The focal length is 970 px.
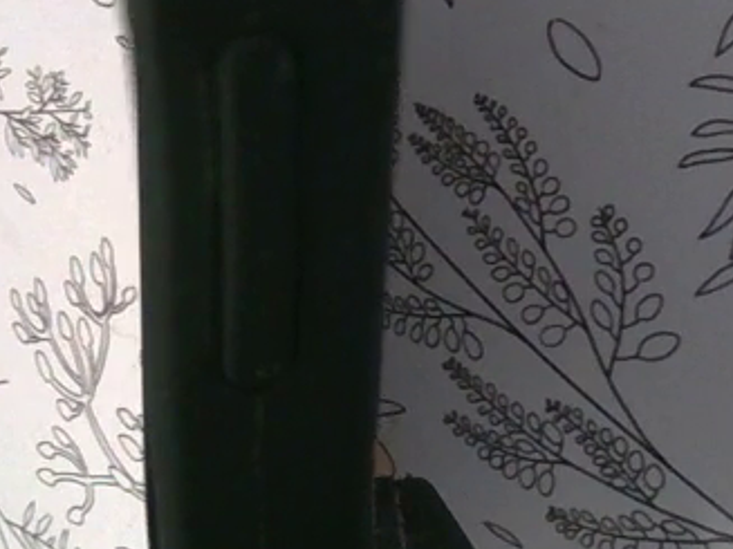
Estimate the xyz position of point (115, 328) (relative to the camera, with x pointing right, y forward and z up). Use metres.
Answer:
(-0.041, 0.155, -0.009)

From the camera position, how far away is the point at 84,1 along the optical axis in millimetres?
143

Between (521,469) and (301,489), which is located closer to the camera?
(301,489)

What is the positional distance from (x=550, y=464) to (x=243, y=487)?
0.07m

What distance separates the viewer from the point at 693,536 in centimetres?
10.7

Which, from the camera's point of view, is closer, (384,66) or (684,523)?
(384,66)

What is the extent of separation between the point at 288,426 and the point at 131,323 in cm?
10.4

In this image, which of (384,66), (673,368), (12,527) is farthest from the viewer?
(12,527)

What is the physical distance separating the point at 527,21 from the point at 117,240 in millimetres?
77

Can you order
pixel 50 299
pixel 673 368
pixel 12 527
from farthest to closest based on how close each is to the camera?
pixel 12 527 > pixel 50 299 > pixel 673 368

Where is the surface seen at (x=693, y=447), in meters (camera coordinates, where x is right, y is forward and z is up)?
(0.034, 0.104, -0.018)

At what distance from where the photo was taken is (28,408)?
0.575 feet

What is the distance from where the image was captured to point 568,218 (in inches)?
4.17

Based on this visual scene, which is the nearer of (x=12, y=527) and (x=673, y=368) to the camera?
(x=673, y=368)

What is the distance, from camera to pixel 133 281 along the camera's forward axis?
150 mm

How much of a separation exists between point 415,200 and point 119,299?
59mm

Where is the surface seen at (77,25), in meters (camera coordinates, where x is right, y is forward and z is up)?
(-0.045, 0.145, 0.039)

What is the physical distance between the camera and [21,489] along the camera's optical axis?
18.3 centimetres

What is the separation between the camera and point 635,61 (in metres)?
0.10

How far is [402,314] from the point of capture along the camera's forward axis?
0.399ft

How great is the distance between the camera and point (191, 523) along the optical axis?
0.187ft

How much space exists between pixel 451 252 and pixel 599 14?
0.107ft

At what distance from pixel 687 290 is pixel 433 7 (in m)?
0.04
